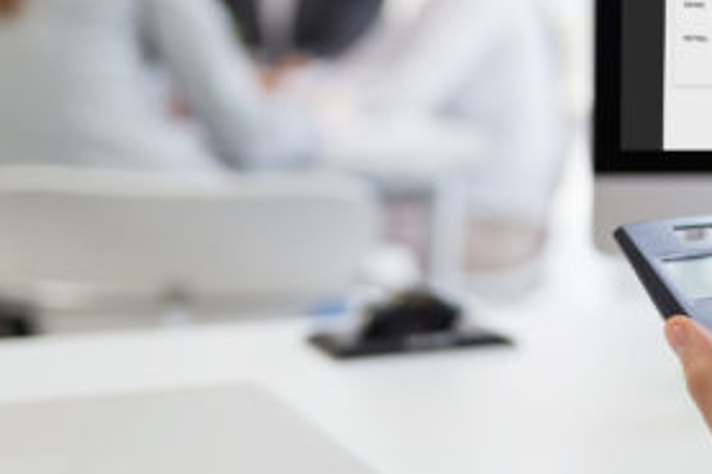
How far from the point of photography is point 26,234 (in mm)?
1795

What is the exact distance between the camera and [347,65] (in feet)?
13.5

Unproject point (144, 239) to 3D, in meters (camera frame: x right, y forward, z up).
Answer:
(-0.26, 1.77, 0.00)

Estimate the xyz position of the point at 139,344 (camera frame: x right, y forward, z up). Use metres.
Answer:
(-0.18, 1.17, -0.09)

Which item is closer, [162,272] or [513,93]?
[162,272]

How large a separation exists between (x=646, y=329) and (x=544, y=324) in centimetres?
9

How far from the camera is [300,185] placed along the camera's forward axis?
5.86 ft

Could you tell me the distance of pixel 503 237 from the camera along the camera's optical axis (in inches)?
117

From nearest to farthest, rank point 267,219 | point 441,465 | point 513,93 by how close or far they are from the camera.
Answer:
point 441,465 < point 267,219 < point 513,93

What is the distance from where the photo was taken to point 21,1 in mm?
2111

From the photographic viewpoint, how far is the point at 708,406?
0.61 metres

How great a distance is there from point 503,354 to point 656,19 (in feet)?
1.18

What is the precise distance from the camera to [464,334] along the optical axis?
115 centimetres

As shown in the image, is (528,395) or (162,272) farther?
(162,272)

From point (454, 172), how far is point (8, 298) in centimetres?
100

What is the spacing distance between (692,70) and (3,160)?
1.57 meters

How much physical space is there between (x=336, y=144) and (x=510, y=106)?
1.98 ft

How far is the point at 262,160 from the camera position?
92.4 inches

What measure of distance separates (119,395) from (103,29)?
1.28m

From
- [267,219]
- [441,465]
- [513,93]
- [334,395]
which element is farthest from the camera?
[513,93]

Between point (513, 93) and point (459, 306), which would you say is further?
point (513, 93)

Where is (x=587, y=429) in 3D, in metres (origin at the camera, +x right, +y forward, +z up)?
(0.16, 0.94, -0.13)

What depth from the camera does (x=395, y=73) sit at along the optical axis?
3.09 meters
